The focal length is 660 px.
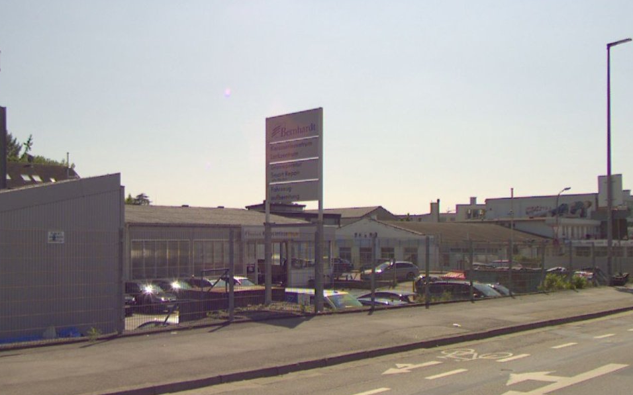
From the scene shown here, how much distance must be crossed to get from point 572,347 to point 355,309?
468 centimetres

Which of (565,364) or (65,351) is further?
(565,364)

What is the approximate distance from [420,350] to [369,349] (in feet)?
3.79

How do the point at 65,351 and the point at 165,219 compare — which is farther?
the point at 165,219

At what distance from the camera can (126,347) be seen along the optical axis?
8.94m

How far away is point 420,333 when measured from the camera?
39.4 feet

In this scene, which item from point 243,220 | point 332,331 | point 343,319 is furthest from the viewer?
point 243,220

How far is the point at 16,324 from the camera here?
13.5m

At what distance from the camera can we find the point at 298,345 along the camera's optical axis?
10.1 m

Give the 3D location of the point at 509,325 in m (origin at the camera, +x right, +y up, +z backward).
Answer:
(3.76, -2.48, -14.06)

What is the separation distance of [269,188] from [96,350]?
8.02 m

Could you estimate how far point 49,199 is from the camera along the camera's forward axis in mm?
14381

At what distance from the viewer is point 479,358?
33.4 ft

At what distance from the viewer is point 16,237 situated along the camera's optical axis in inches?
539

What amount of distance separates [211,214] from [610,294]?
3244 cm

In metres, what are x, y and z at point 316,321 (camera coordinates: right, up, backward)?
(-0.01, -2.26, -12.52)

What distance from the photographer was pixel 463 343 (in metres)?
12.1

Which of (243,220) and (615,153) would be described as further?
(243,220)

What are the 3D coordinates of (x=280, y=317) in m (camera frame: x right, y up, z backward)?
(-0.71, -2.25, -12.83)

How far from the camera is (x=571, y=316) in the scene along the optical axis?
16360mm

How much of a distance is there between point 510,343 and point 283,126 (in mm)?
6949

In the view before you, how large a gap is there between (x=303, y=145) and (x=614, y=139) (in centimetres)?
1738

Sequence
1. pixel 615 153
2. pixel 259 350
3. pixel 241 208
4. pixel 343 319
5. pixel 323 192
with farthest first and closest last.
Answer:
pixel 241 208
pixel 615 153
pixel 323 192
pixel 343 319
pixel 259 350
